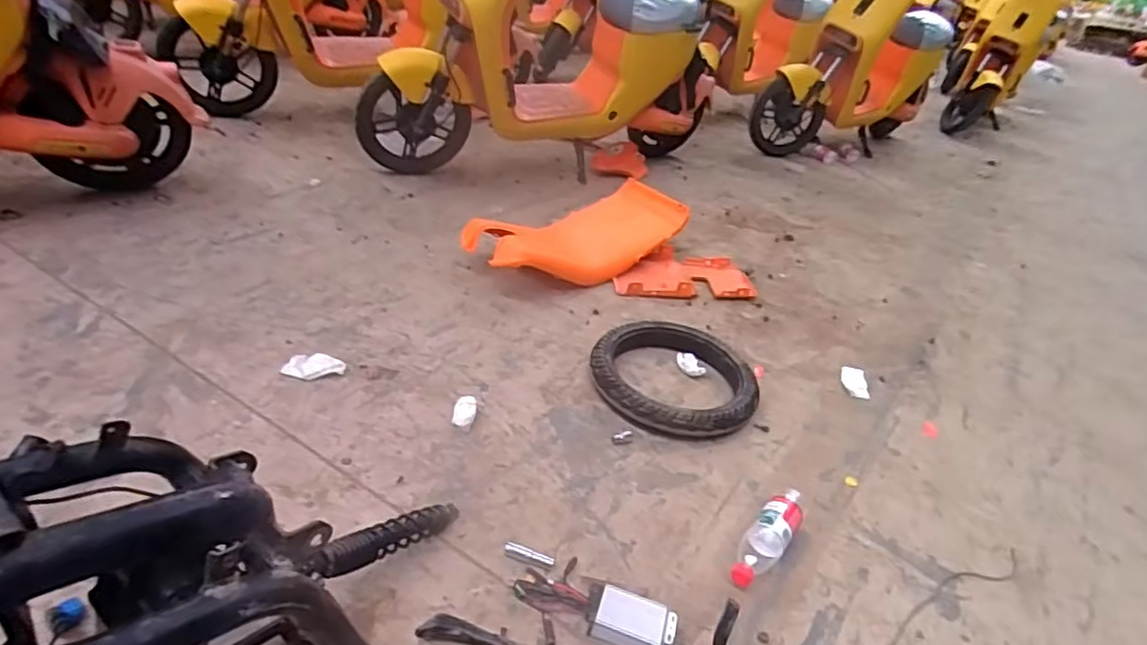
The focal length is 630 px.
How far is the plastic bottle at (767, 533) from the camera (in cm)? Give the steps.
Edges: (796, 491), (737, 587)
Real span ≈ 19.2 cm
Apparent span = √((796 - 737)² + (587 - 491)²) = 113 px
Distance = focal length × real span / apparent span = 630 × 19.2 / 113 = 107.0 cm
